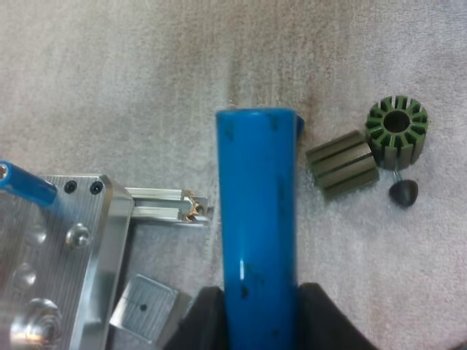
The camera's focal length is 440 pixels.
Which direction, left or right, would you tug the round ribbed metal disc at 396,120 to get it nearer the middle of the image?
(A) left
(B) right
A
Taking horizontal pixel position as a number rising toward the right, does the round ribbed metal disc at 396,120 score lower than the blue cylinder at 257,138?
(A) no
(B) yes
A
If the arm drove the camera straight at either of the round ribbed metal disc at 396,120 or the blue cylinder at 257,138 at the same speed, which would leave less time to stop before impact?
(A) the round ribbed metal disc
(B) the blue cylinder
B
